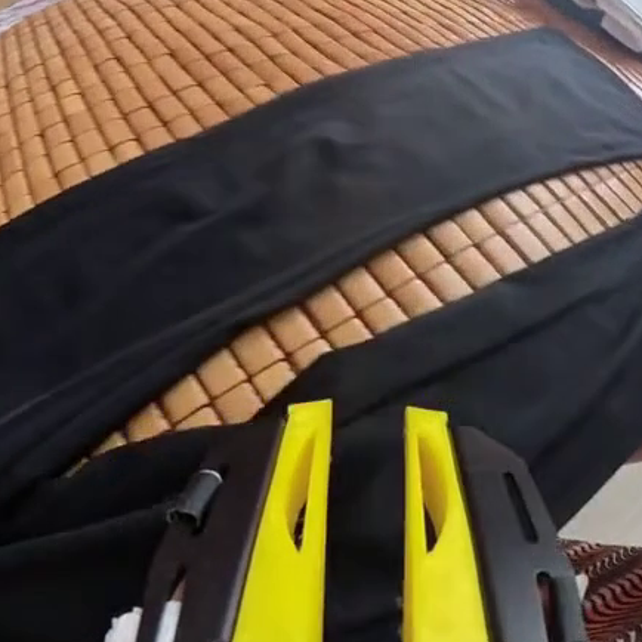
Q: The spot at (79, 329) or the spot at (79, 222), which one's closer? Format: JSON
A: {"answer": "spot at (79, 329)"}
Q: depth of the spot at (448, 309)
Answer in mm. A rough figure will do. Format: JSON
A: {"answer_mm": 243}
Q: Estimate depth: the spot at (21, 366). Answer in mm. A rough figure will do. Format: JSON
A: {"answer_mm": 215}
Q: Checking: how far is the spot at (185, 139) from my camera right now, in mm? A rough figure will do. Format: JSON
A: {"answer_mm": 312}
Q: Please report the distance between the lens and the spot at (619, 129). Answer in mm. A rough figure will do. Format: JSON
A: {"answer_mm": 362}
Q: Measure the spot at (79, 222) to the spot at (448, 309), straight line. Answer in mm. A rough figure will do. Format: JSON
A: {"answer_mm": 256}
